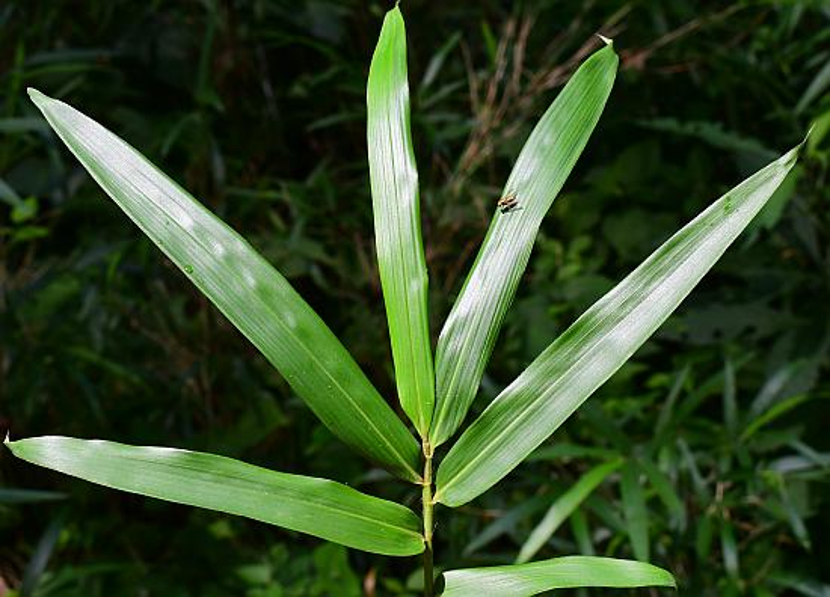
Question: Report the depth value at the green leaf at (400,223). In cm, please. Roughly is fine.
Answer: 62

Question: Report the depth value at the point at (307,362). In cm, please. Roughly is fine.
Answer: 60

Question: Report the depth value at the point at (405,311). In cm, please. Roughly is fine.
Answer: 62

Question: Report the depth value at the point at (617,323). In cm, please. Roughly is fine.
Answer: 60

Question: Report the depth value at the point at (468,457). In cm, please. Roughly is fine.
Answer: 62

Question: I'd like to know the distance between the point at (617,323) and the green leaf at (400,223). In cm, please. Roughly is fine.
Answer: 10

